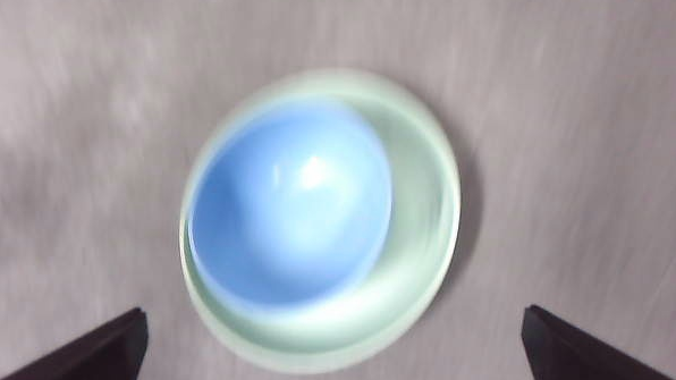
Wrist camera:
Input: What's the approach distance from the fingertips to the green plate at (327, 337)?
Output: Approximately 17.8 cm.
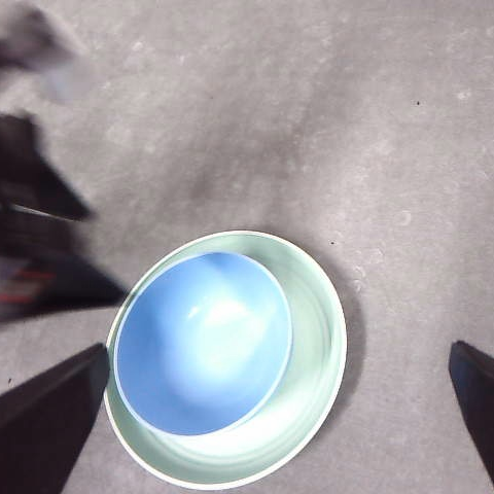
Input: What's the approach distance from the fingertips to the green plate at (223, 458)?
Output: Approximately 16.4 cm.
